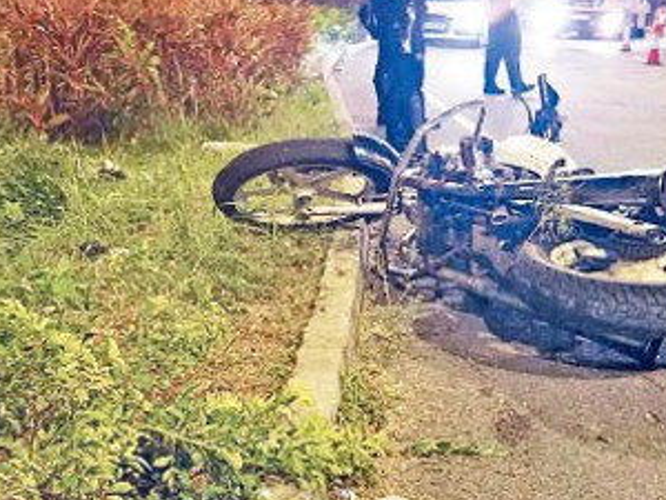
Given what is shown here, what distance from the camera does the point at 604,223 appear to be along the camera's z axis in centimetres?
476

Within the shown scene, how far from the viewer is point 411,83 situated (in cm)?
769

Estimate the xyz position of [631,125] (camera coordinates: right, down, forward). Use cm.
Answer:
(286, -119, 1186)

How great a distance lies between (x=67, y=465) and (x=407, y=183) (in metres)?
2.60

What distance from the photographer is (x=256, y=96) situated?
9.71 m

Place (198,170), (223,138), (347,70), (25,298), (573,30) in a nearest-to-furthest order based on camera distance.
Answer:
(25,298) → (198,170) → (223,138) → (347,70) → (573,30)

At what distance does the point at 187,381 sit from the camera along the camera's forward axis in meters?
3.86

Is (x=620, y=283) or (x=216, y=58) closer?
(x=620, y=283)

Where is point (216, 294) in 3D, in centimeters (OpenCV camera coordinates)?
(-44, 17, 489)

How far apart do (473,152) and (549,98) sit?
1.00 meters

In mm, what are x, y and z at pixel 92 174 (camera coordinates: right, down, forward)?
(-1250, -396, 6701)

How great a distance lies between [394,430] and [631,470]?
29.7 inches

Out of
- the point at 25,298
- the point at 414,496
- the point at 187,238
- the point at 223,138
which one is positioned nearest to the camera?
the point at 414,496

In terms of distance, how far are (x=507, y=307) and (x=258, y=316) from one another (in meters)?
1.13

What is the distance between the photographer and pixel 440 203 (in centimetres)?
518

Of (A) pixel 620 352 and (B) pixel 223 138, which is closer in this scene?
(A) pixel 620 352

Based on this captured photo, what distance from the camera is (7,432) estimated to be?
9.62 feet

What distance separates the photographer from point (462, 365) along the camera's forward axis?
15.0 feet

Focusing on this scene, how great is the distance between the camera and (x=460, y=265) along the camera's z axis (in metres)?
5.40

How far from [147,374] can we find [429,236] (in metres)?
2.35

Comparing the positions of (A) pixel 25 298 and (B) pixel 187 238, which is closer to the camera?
(A) pixel 25 298

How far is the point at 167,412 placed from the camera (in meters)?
3.10

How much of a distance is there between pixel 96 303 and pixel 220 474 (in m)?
1.52
